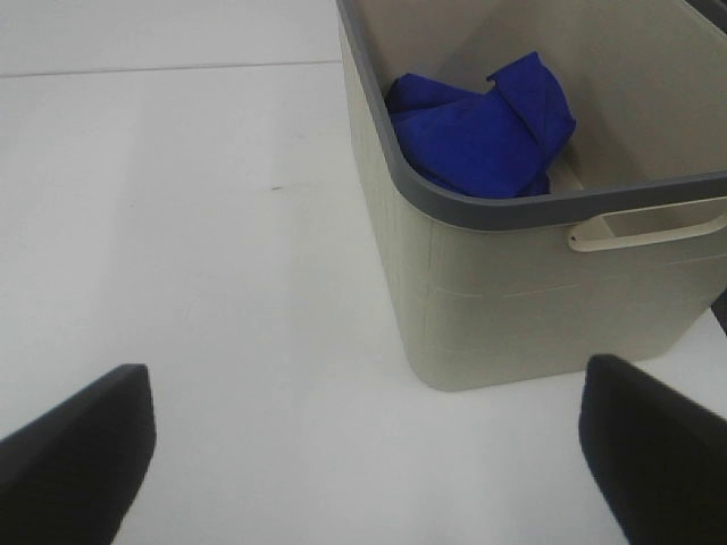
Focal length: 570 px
**Question:** Give me the depth of the blue towel at pixel (483, 130). (in centimetres) Number only.
**Answer:** 48.8

**Question:** Estimate the distance that separates the blue towel at pixel (483, 130) and the spot at pixel (437, 97). (in centimetres) Number only.
**Answer:** 12.8

**Question:** Looking at this photo, what's the depth of the spot at pixel (261, 175) in centimetres? Number only.
**Answer:** 60.1

**Question:** Report the depth value at the spot at pixel (546, 35). (in centimetres) Number only.
**Answer:** 58.5

**Question:** Between the spot at pixel (477, 195) and the spot at pixel (437, 97), how much farther out is the latter in centimetres? Number only.
**Answer:** 15.3

